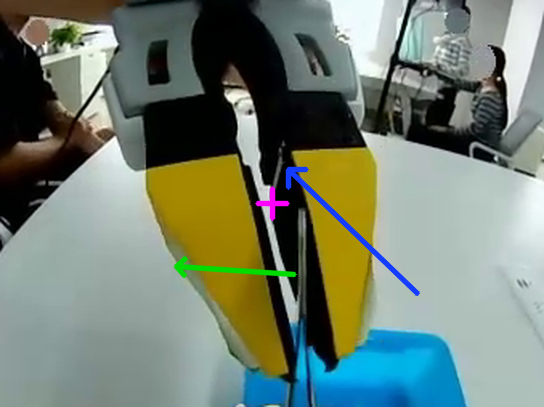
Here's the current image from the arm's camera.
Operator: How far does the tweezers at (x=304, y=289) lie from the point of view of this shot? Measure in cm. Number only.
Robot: 6.7
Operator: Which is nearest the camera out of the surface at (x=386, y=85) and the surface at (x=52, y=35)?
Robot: surface at (x=386, y=85)
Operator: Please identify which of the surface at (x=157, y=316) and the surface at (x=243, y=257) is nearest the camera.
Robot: surface at (x=243, y=257)
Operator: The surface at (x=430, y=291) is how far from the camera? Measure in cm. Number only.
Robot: 29.5
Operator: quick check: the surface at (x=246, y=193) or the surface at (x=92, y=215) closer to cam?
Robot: surface at (x=246, y=193)
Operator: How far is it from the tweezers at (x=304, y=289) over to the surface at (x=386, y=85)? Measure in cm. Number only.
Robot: 196.5
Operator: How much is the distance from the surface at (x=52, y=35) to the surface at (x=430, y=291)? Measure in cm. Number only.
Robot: 385.0
